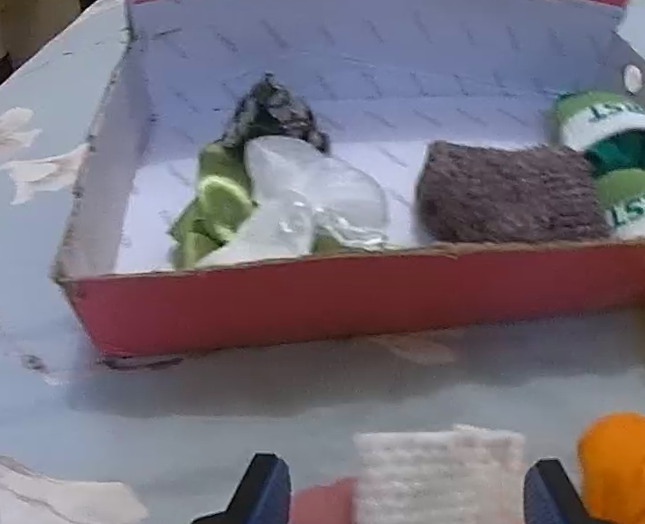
Depth reading at pixel (36, 238)? Answer in millimeters. No need to be exact. Spell it out. Two hundred forty-six millimetres
How far off is pixel (234, 0) from whoever took this picture? Answer in millimeters. No need to be exact. Spell it out. Two hundred sixty-three millimetres
Depth to pixel (595, 37), please. Answer in millimeters. No need to be exact. Spell it out. Two hundred eighty-one millimetres
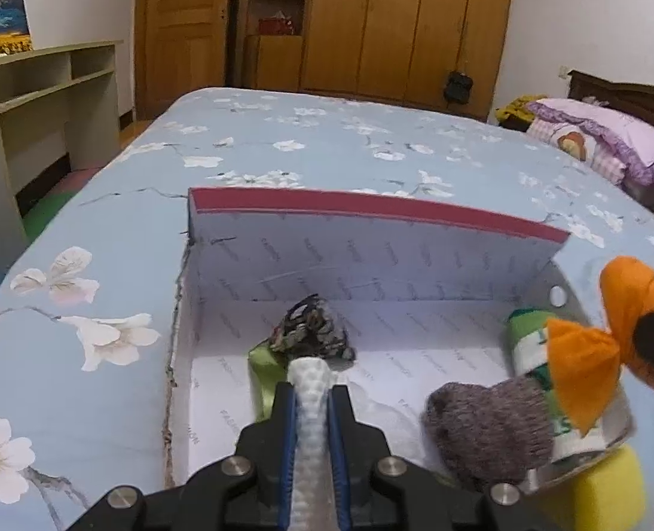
Depth reading at pixel (381, 220)? Answer in millimeters. No need to be exact. Spell it out. Two hundred twenty-four millimetres
How far off is pixel (55, 120) from whoever took this picture? Answer in millimeters. No need to be exact. Spell it out. One thousand four hundred fifty-six millimetres
Depth to pixel (250, 174), please. Answer in millimeters. No need to be exact. Spell it out. Four hundred eighty-four millimetres
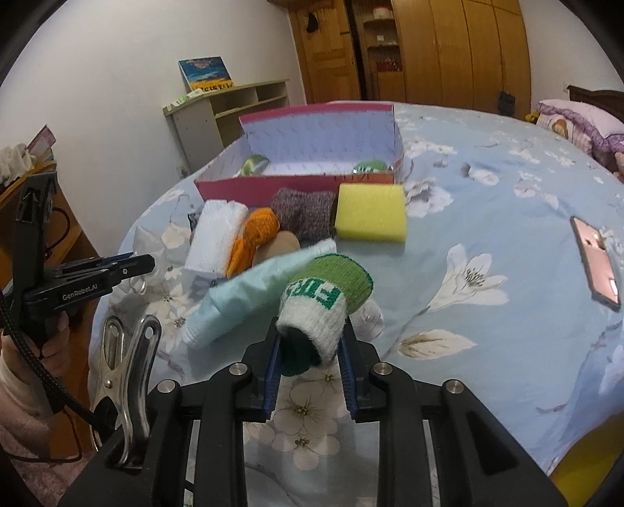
Depth reading at pixel (200, 179)? Answer in millimeters. No need to be exact. Spell it out. Three hundred twenty-one millimetres
How far off is pixel (396, 68) from whoever took this picture? Answer in millimeters. No need to be exact. Spell it out. Two thousand one hundred millimetres
Depth to pixel (286, 452), please. Answer in millimeters. No need to be exact. Spell it out. One hundred sixteen millimetres
